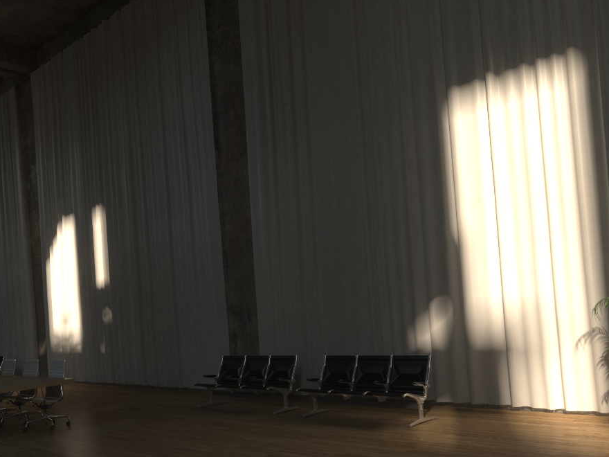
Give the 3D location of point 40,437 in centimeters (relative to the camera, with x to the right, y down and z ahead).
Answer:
(-371, 293, 828)

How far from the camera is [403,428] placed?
23.7 ft

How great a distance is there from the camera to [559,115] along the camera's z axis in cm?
761

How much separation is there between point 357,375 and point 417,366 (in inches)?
38.3

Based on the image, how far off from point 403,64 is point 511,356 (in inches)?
176

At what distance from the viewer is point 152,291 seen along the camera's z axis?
13398 millimetres

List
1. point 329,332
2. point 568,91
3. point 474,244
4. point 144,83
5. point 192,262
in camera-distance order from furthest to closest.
point 144,83 > point 192,262 > point 329,332 > point 474,244 > point 568,91

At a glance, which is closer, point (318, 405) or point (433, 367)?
point (433, 367)

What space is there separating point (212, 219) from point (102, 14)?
6739 mm

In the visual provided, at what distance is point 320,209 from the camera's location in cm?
1017

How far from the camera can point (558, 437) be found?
619cm

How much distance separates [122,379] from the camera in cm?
1402

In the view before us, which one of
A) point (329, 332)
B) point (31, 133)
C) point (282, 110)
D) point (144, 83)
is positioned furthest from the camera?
point (31, 133)

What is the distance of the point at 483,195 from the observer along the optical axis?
820cm

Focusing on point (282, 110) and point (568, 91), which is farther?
point (282, 110)

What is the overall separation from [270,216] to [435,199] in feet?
11.1

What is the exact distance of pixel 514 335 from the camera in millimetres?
7765

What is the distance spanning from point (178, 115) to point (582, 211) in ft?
27.5

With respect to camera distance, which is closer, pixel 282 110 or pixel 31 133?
pixel 282 110

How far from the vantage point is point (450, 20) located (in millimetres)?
8716

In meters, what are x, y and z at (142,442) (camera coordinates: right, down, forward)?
(-2.05, 2.70, 7.45)

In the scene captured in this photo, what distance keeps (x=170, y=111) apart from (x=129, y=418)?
656cm

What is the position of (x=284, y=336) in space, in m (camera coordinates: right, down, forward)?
(-0.35, 1.89, 10.53)
